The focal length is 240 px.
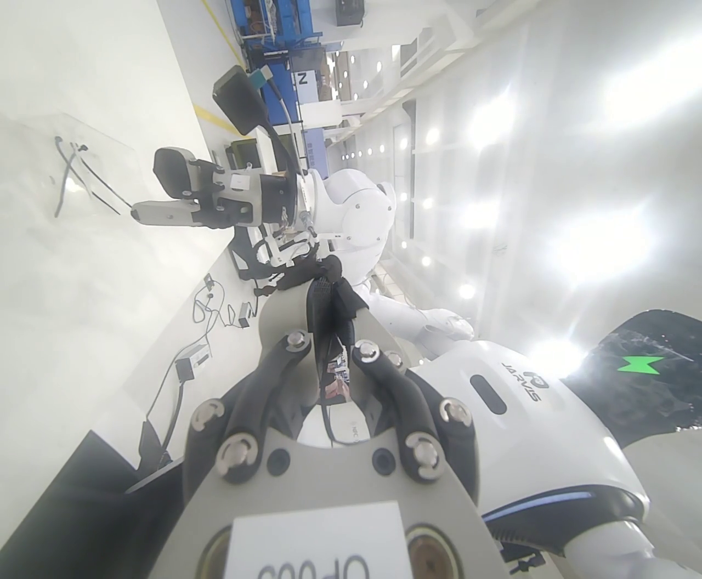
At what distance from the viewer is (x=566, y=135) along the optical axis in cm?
315.9

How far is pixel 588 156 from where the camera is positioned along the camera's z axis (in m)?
3.00

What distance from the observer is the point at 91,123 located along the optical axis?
1.016 feet

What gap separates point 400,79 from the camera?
5.13 metres

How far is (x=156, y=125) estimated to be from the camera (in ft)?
1.49

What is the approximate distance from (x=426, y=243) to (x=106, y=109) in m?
5.97

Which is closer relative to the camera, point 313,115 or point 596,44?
point 596,44

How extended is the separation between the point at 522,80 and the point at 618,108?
131.2cm

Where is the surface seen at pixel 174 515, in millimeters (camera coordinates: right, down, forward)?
(-364, 509, 547)

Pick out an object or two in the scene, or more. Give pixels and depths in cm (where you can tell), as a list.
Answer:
- black zip tie (100,192)
- small box (186,368): 141.6 cm

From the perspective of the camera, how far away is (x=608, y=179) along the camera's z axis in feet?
9.44

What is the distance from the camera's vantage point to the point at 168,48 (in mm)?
564

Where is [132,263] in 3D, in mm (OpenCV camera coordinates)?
(-281, -33, 335)

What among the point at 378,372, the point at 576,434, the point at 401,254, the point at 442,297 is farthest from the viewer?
the point at 401,254

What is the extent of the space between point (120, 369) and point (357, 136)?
292.88 inches

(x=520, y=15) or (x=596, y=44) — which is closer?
(x=596, y=44)

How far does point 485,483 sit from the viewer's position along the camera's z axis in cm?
32.7

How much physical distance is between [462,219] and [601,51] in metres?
2.46
